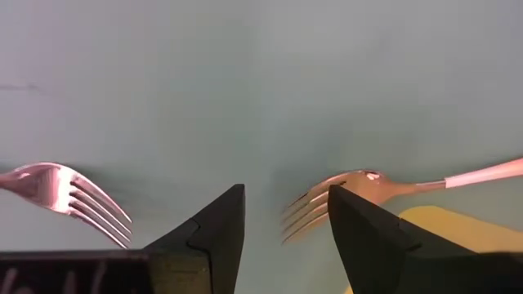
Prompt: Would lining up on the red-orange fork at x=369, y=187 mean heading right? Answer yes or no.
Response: yes

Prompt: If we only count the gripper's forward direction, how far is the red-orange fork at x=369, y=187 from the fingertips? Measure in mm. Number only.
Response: 12

